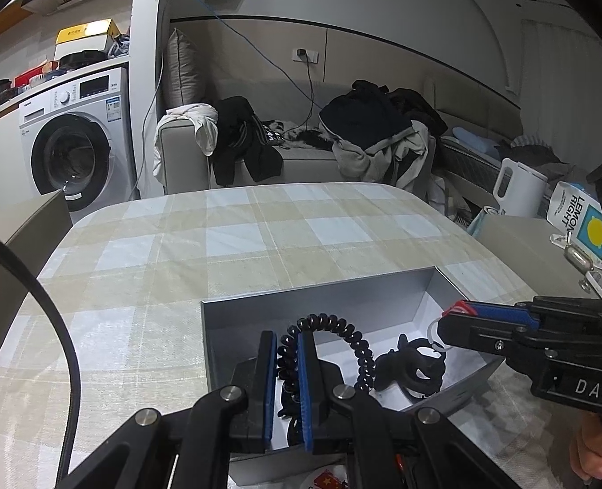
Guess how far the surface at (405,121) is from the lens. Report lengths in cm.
120.1

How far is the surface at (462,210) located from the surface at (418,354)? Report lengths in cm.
181.4

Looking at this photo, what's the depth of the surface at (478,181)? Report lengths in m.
1.617

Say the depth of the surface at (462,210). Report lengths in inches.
63.7

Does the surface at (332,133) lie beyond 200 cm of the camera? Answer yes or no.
no

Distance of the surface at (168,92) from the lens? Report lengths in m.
1.058

